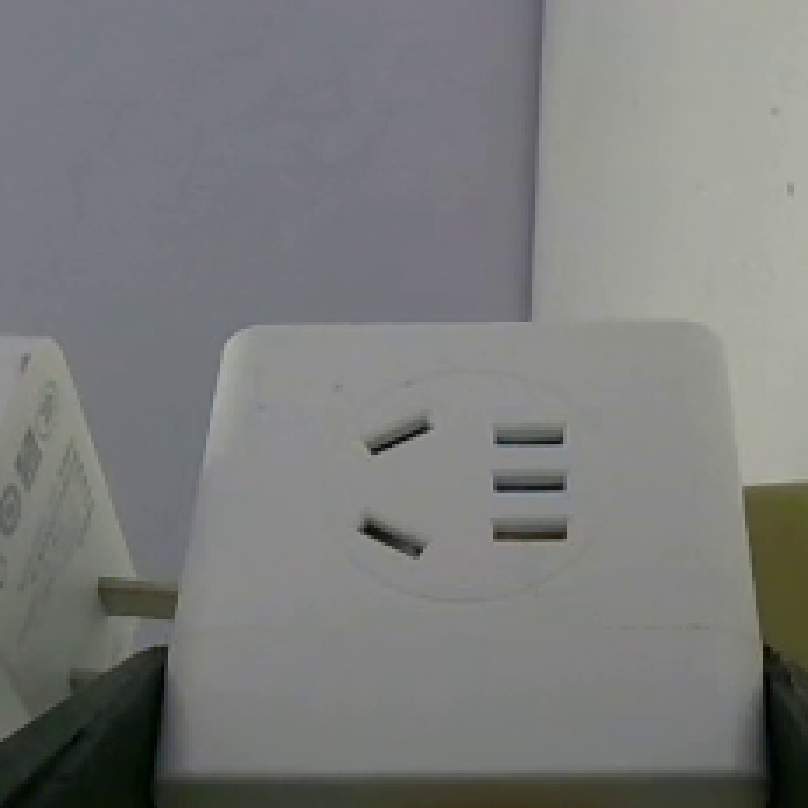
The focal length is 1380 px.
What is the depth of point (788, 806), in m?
0.123
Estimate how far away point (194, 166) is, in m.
0.783
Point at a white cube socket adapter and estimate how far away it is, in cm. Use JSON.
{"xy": [470, 578], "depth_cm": 13.6}
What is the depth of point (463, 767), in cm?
12.5
